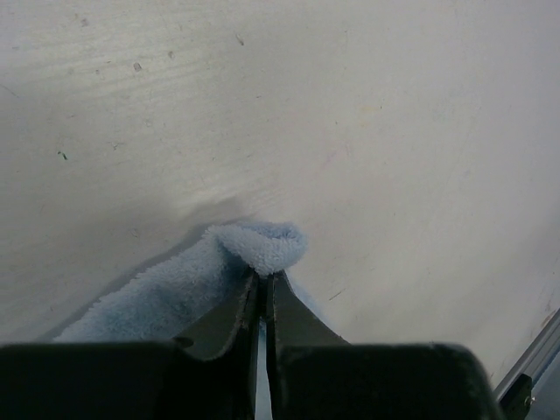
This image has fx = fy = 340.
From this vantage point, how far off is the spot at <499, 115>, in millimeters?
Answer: 277
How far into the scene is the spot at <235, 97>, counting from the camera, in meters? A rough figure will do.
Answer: 0.15
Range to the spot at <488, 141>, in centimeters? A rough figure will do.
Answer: 28
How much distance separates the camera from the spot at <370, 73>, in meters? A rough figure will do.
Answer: 0.19
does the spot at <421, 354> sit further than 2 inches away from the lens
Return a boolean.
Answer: False
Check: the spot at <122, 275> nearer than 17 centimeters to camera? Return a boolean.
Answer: True
